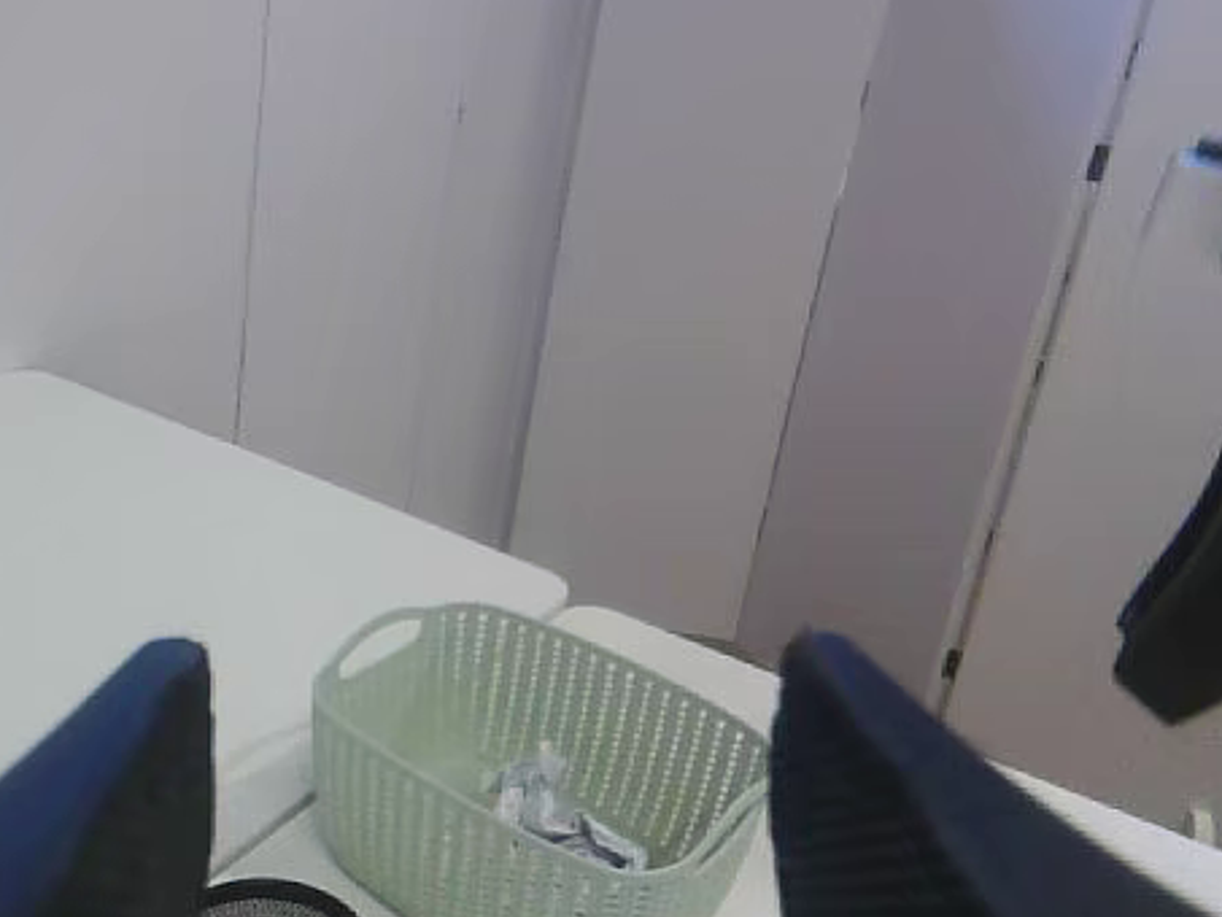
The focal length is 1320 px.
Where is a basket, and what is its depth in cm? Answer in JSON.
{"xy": [441, 697], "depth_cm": 77.1}
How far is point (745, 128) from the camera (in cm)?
199.6
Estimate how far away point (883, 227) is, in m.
1.96
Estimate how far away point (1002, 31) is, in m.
1.81
